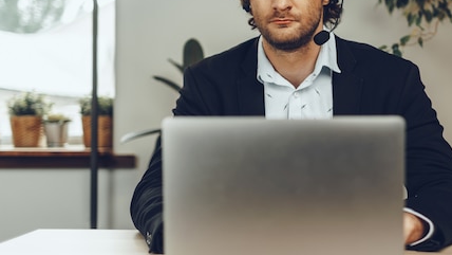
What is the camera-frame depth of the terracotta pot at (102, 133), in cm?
298.6
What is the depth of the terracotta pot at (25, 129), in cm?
303.5
